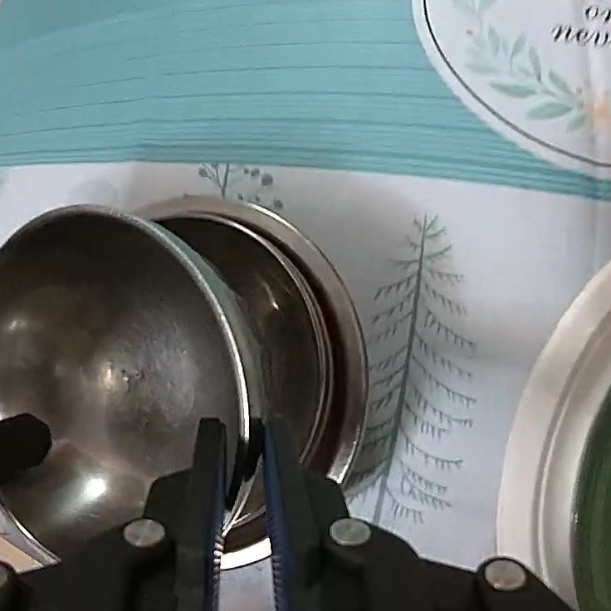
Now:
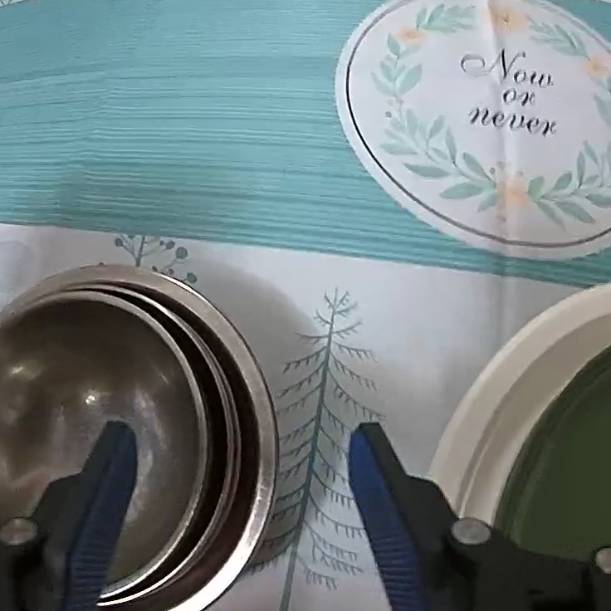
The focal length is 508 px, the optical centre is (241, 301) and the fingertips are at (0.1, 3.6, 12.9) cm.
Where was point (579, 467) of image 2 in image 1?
out of view
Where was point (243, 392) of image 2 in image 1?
[333, 320]
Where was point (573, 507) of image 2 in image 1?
out of view
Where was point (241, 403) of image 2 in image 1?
[332, 330]
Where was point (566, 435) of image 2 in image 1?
out of view
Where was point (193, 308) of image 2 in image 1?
[280, 236]
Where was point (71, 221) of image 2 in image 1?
[153, 155]
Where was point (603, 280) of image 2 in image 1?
out of view
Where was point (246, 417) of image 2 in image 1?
[337, 344]
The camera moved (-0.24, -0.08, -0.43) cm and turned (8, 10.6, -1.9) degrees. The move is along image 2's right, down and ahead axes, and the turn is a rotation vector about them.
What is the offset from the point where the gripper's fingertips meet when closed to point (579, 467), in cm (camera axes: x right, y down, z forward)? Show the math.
In image 1: out of view, so can't triangulate
Estimated depth ~ 15.4 cm
Right of the camera ~ 12.8 cm
Down from the camera ~ 6.3 cm
From the fingertips = (right, down, depth) - fingertips = (12.8, 6.3, 15.4) - (0.1, 3.6, 12.9) = (12.7, 2.7, 2.5) cm
Between the fingers? no
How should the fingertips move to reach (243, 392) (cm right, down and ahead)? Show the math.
In image 1: (333, 320)
Lens distortion: small
Corrected for the turn = (333, 320) rotated by (-8, -10.6, 1.9) degrees = (237, 393)
Parallax in x = 237 - 243 = -6 px, too small to triangulate
Estimated depth ~ 17.6 cm
Right of the camera = (x - centre x) * depth / focal length = (243 - 241) * 17.6 / 508 = 0.1 cm
Down from the camera = (y - centre y) * depth / focal length = (392 - 301) * 17.6 / 508 = 3.2 cm
From the fingertips = (right, down, depth) - fingertips = (0.1, 3.2, 17.6) - (0.1, 3.6, 12.9) = (0.0, -0.4, 4.7) cm
Between the fingers? no
